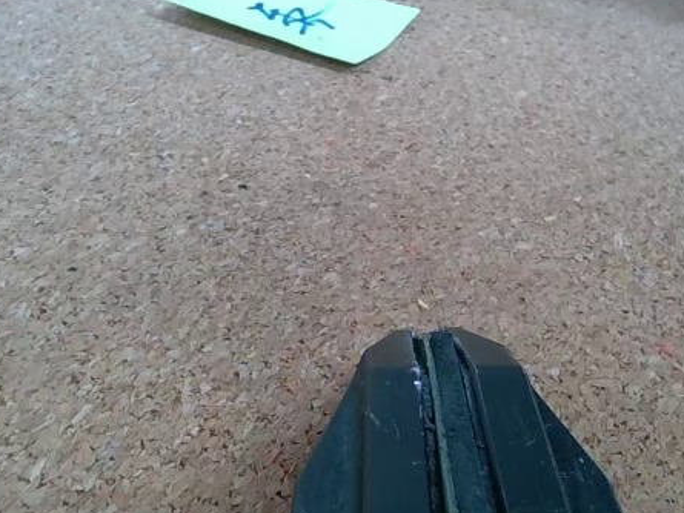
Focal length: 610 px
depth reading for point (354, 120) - 167 millimetres
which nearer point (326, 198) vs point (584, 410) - Point (584, 410)
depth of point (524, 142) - 165 millimetres
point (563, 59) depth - 204 millimetres
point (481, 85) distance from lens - 187 millimetres
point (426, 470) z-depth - 63 millimetres
